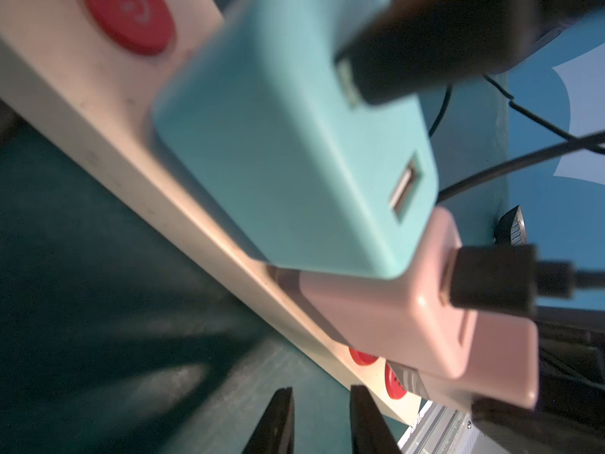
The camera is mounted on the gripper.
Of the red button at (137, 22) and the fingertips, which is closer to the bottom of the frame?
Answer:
the fingertips
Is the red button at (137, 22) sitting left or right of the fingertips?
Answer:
left
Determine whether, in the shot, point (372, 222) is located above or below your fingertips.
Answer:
above
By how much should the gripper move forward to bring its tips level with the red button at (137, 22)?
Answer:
about 8 mm
